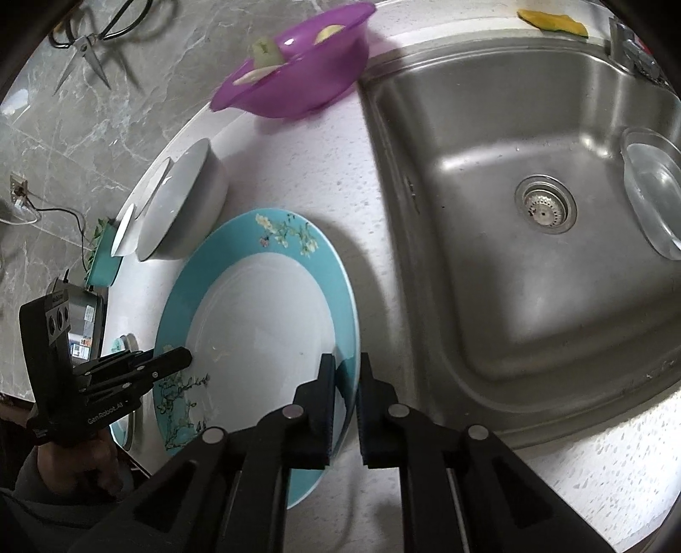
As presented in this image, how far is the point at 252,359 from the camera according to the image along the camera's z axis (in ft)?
0.529

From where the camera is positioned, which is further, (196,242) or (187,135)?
(187,135)

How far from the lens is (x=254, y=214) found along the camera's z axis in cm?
17.1

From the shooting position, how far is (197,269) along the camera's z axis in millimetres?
193

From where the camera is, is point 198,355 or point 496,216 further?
point 496,216

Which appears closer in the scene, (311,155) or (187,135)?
(311,155)

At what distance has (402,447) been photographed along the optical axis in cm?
6.4

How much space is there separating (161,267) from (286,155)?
0.846ft

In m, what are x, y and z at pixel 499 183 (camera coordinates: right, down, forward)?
(0.226, -0.157, 0.288)

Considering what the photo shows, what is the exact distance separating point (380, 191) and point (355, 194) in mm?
21

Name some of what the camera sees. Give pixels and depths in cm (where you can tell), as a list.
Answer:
- clear glass bowl (651, 196)
- steel sink (531, 212)
- plate (255, 323): 16.9 cm

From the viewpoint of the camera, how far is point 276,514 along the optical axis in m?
0.041

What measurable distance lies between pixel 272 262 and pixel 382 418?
0.133m

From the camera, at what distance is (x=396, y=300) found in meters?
0.138

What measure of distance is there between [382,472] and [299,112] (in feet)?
1.052

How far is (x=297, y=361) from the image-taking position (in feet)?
0.475

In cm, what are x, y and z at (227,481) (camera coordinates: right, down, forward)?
(-3.1, 5.3, 5.5)

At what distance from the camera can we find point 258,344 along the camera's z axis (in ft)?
0.532
